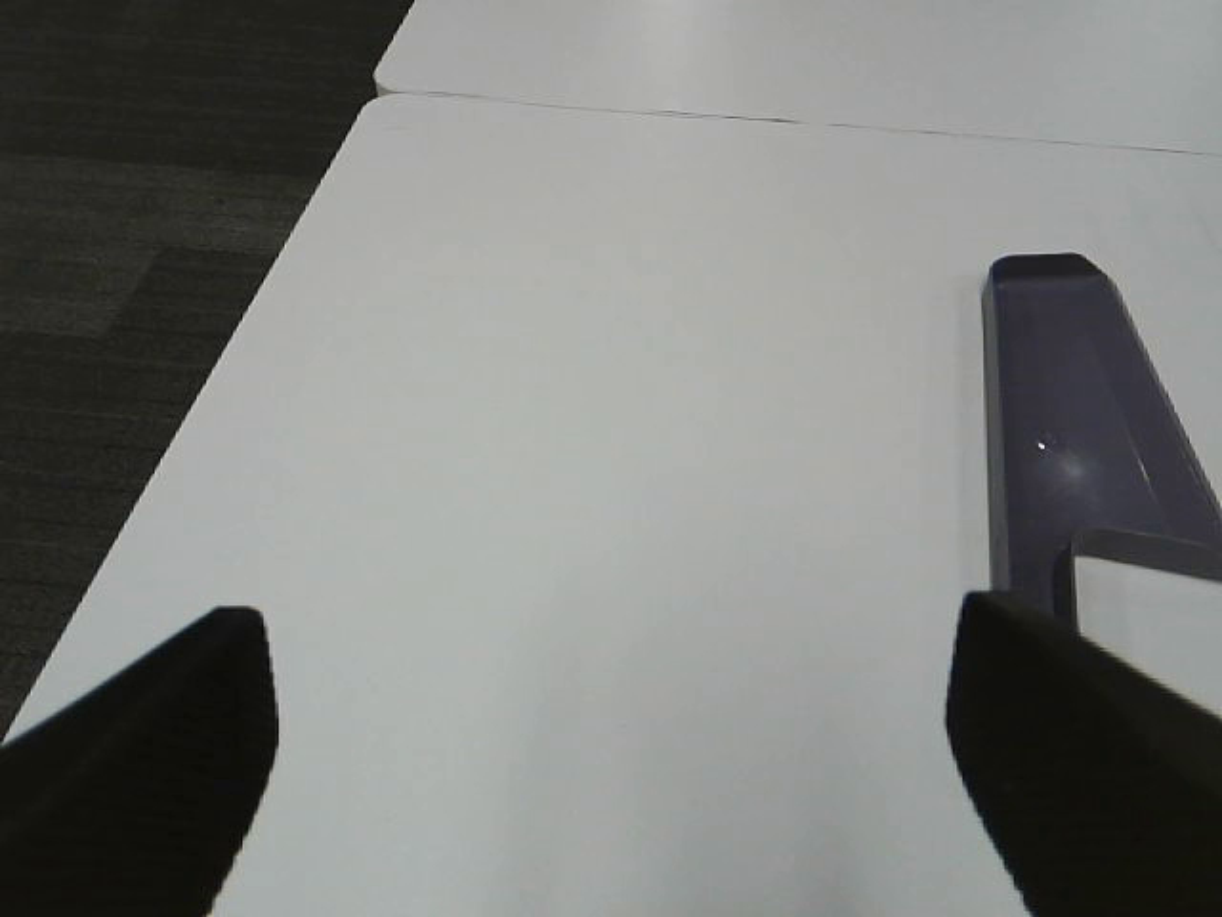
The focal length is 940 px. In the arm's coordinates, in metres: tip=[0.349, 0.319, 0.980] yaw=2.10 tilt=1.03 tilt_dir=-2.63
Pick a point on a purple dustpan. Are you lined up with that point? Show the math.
Purple dustpan: at (1079, 430)
Where the gripper would land, going straight down: below the picture
Gap right in the picture ≈ 0.255 m
Gap up in the picture ≈ 0.246 m
Picture right, in the arm's axes = (cos(yaw), sin(yaw)) = (cos(2.10), sin(2.10)) = (-0.505, 0.863)
Picture up, in the arm's axes = (-sin(yaw), cos(yaw)) = (-0.863, -0.505)
Move = gap right × picture right + gap up × picture up = 0.255 × (-0.505, 0.863) + 0.246 × (-0.863, -0.505) = (-0.341, 0.096) m
Target = tip + move = (0.349, 0.319) + (-0.341, 0.096) = (0.008, 0.415) m
Length of the move = √((-0.341)² + 0.096²) = 0.354 m
Lined up (within 0.02 m)? 0.354 ≥ 0.02, so no
